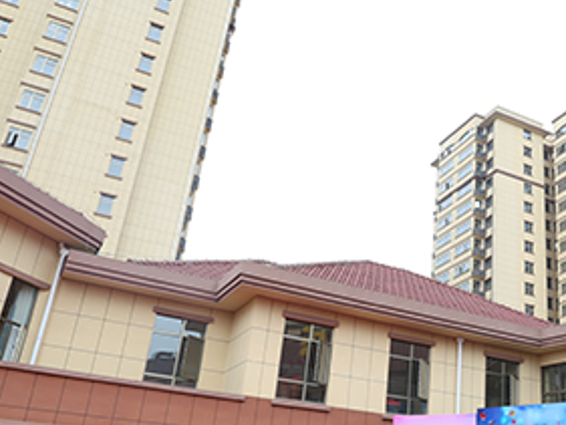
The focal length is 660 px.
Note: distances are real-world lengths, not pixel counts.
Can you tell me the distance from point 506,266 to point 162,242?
91.2ft

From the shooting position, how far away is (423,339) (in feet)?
57.3

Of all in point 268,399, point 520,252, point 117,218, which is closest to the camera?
point 268,399

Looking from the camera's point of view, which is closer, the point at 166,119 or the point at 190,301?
the point at 190,301

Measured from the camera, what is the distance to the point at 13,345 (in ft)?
51.9

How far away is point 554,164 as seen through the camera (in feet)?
176

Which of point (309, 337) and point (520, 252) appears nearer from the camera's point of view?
point (309, 337)

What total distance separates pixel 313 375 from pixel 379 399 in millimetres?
1836

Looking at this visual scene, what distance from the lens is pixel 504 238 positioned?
49.5 metres

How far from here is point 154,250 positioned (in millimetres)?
32452

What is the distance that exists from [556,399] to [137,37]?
2625 centimetres

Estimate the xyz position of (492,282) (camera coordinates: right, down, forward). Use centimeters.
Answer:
(1610, 546, 4847)

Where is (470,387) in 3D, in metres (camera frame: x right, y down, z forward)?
(5.15, 4.85, 17.39)

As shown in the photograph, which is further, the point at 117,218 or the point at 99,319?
the point at 117,218

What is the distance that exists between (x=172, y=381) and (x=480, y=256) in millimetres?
38210

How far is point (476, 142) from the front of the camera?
181ft

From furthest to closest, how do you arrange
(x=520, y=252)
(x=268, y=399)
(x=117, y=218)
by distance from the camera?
(x=520, y=252)
(x=117, y=218)
(x=268, y=399)

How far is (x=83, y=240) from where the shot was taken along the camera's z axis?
16714mm

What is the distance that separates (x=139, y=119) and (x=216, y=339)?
17.8m

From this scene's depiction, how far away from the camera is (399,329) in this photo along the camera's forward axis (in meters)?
17.3

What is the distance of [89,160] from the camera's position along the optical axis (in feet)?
104

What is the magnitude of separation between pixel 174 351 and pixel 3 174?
19.1 feet

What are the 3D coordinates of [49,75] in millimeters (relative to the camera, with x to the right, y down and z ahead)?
(-10523, -6319, 33455)
